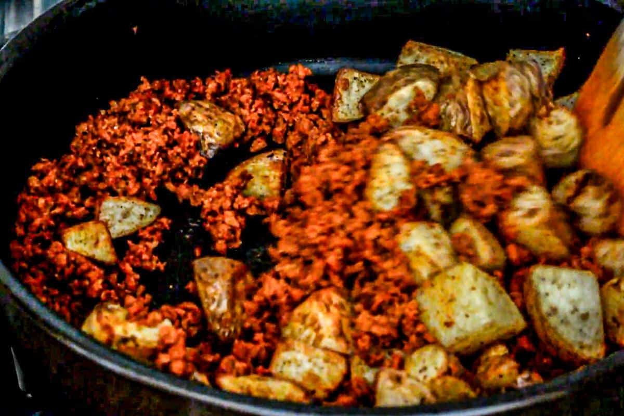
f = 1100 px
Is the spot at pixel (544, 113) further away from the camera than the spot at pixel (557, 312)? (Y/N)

Y.

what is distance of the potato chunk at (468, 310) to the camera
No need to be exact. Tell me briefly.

Somewhere near 0.36 m.

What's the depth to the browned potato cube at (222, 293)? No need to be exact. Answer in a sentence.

That's 0.39 m.

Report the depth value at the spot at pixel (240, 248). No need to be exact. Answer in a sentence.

It's roughly 0.43 m from the lens.

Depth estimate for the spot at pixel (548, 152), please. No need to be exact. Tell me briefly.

0.42 m, roughly.

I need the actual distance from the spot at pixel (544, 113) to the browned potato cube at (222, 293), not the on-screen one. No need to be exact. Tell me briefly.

About 0.14 m.

